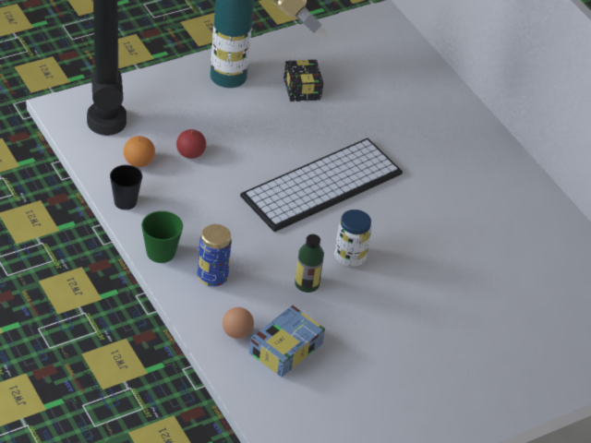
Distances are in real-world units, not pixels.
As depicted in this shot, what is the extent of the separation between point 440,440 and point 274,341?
0.383 meters

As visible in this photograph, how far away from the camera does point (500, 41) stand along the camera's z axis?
393.4 centimetres

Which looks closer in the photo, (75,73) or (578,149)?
(578,149)

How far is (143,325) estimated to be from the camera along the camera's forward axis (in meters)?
4.719

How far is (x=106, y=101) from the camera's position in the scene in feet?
12.485

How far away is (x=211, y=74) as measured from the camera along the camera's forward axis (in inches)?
158.73

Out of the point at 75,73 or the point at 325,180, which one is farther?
the point at 75,73

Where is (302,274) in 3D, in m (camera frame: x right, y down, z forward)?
(0.014, 0.111, 3.557)

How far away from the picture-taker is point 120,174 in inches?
145.91

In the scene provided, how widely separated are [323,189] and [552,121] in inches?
21.27

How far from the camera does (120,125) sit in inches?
152.18

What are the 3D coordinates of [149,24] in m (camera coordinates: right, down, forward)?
(-0.484, -0.652, 5.645)

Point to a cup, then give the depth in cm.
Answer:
[162, 235], 363.9 cm

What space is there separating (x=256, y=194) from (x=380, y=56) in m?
0.605

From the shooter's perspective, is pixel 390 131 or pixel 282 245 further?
pixel 390 131

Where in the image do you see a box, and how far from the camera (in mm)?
[286, 341], 3425 mm

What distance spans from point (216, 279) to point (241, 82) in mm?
657

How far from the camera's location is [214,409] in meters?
4.534

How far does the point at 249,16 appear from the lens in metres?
3.901
